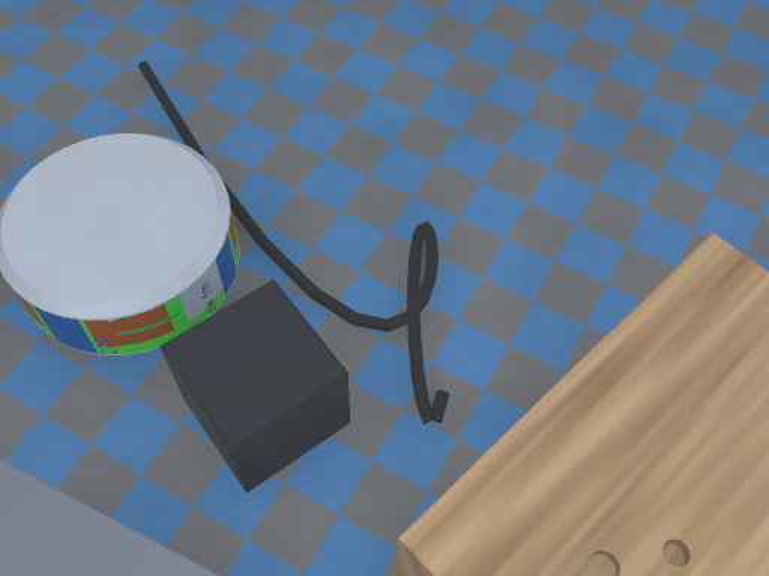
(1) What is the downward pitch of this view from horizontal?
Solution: 58°
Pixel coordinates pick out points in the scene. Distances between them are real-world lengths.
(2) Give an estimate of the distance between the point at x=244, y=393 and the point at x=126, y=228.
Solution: 8.4 cm
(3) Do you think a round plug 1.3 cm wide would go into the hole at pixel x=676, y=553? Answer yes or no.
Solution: no
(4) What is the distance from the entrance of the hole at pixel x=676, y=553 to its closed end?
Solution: 0.4 cm
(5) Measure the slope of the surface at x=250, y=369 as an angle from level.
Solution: 0°
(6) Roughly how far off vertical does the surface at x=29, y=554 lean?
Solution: 90°
